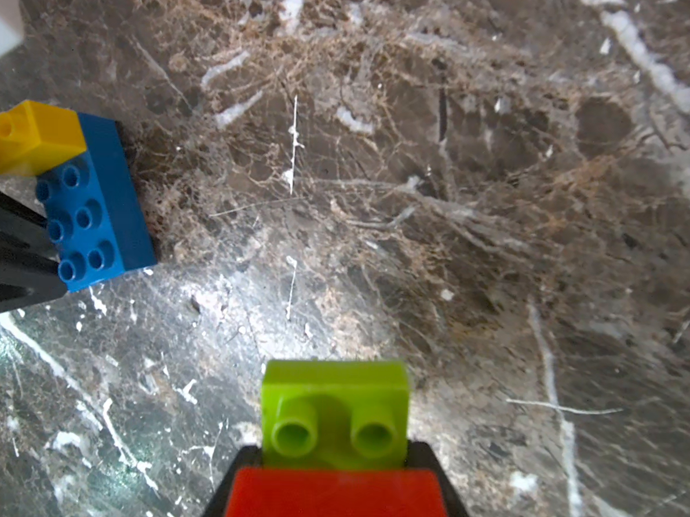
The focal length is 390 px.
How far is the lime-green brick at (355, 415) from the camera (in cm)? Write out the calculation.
Real size ≈ 3.1 cm
Endpoints: (261, 414), (407, 416)
Apparent size = √((407 − 261)² + (416 − 414)²) = 146 px
Distance from the camera = focal length × real size / apparent size = 390 × 3.1 / 146 = 8.3 cm
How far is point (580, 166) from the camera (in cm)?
12.7
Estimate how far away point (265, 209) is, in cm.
15.9
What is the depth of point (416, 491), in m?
0.066
